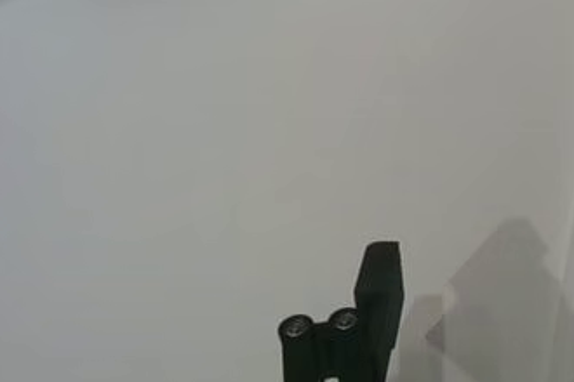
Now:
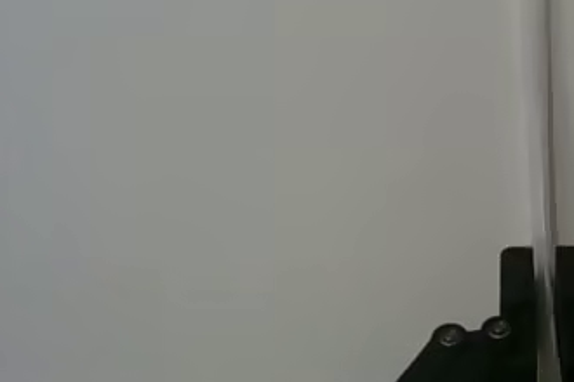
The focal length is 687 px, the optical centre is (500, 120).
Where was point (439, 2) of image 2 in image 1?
[448, 102]
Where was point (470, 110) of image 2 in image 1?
[479, 205]
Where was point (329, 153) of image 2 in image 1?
[344, 243]
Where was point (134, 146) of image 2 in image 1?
[149, 231]
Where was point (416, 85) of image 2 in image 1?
[428, 180]
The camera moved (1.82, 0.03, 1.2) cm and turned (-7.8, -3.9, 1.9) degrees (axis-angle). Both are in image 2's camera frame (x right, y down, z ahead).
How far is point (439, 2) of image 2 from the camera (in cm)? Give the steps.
In image 1: (448, 102)
Lens distortion: small
Corrected for the turn = (448, 102) rotated by (7.8, 3.9, -1.9) degrees = (492, 9)
Shift in x = 492 - 439 = 53 px
Pixels from centre = 492 - 500 = -8 px
Depth = (focal length * move right - pixels from centre * move ahead) / shift = (687 * 1.82 - (-8) * 1.2) / 53 = (1250.34 - (-9.6)) / 53 = 1259.94 / 53 = 23.8 cm
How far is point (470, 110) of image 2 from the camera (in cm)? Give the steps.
In image 1: (479, 205)
Lens distortion: small
Corrected for the turn = (479, 205) rotated by (7.8, 3.9, -1.9) degrees = (527, 111)
Shift in x = 527 - 470 = 57 px
Pixels from centre = 527 - 500 = 27 px
Depth = (focal length * move right - pixels from centre * move ahead) / shift = (687 * 1.82 - 27 * 1.2) / 57 = (1250.34 - 32.4) / 57 = 1217.94 / 57 = 21.4 cm
